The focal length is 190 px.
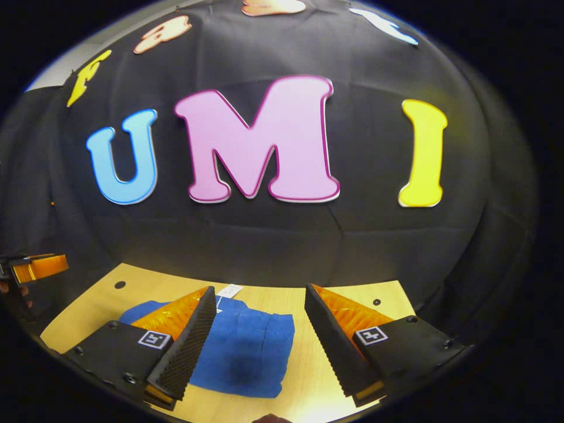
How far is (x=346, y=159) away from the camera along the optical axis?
384mm

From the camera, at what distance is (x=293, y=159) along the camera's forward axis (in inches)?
15.18

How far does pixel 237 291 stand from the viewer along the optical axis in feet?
1.702

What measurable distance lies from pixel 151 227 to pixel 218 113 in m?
0.428

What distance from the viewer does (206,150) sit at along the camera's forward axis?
0.381 metres

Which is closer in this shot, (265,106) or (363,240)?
(265,106)

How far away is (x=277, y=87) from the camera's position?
316 mm

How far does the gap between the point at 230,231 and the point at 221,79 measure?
43.6cm

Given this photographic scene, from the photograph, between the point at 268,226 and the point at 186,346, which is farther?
the point at 268,226

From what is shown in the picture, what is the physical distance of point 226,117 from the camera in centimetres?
34.7

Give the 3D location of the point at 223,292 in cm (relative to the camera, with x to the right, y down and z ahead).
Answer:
(-17.2, 28.3, 50.6)

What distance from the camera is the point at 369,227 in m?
0.455

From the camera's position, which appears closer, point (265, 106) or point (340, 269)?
point (265, 106)

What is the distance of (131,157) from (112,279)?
0.559 m

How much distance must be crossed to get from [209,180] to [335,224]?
1.076ft

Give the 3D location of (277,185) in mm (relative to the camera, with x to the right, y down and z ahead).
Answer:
(-9, -65, 412)

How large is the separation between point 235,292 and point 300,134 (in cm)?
51.7

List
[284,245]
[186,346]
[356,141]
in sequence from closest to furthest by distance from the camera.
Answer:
[186,346] → [356,141] → [284,245]

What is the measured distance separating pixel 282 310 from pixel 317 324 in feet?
1.331

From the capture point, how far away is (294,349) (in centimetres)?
31.8

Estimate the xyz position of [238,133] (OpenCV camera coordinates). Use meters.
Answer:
(-0.087, -0.191, 0.363)

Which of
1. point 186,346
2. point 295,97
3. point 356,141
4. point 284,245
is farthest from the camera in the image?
point 284,245

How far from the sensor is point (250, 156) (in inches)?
15.15
